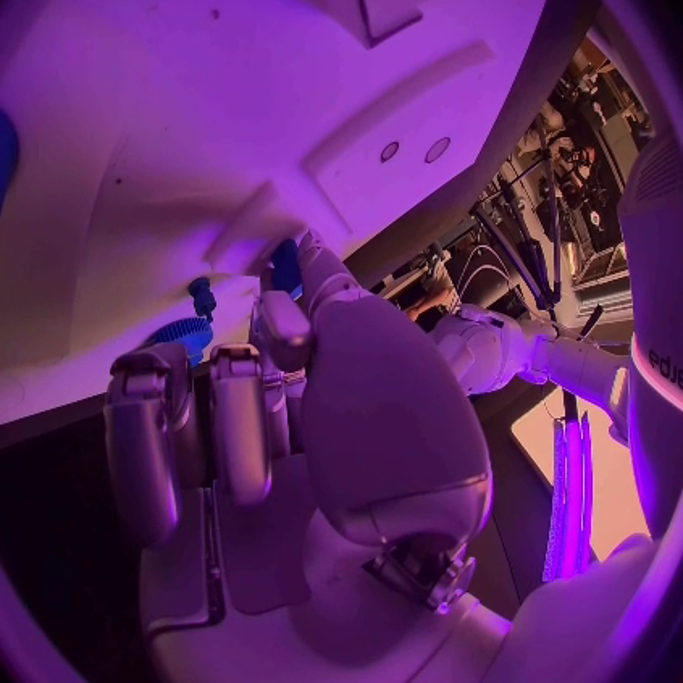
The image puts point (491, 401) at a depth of 97 inches.
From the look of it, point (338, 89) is 2 inches from the camera.
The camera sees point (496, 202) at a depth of 25 inches.
